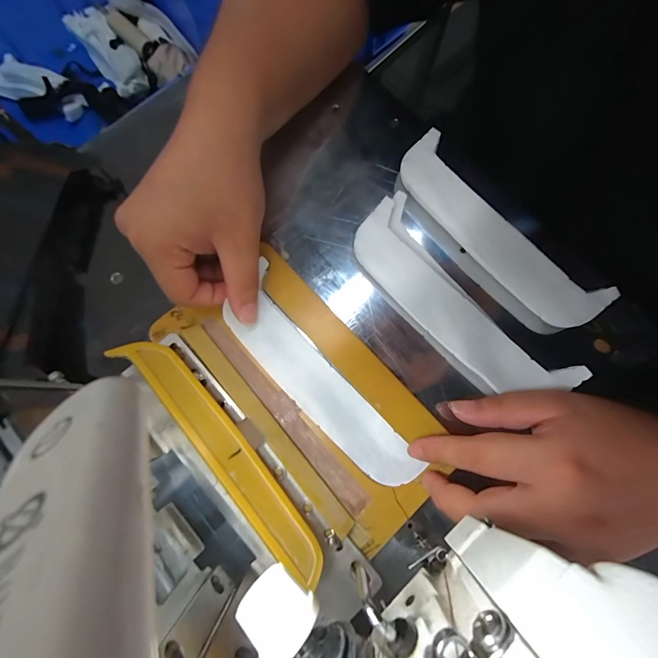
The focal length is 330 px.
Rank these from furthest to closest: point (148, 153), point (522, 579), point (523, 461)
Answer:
point (148, 153) > point (523, 461) > point (522, 579)

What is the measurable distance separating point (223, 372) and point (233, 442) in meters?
0.05

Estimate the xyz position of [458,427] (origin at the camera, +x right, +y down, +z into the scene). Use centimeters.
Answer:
(9.7, 7.3, 24.9)

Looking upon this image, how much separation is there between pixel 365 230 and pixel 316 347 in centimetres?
10.2

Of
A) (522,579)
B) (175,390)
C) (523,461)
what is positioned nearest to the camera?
(522,579)

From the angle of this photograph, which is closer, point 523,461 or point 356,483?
point 523,461

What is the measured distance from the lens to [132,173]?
1.023 feet

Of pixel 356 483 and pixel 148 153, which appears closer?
pixel 356 483

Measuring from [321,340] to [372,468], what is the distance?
99 millimetres

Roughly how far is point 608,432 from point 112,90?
829 millimetres

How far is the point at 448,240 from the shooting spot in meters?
0.28

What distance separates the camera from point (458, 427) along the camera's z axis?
0.25m

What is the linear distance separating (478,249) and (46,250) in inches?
13.12

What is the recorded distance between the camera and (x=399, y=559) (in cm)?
22.7

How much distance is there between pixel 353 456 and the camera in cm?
23.7

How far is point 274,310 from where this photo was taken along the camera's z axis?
259mm

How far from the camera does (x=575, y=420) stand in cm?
18.9

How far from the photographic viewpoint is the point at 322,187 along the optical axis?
11.42 inches

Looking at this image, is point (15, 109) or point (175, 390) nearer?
point (175, 390)

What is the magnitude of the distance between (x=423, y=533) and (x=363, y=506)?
0.05m

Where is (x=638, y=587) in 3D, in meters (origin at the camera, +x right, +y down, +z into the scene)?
(0.056, 0.047, 0.060)

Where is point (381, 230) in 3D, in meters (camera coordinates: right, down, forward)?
(0.042, -0.079, 0.267)

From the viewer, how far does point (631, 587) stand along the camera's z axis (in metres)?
0.06
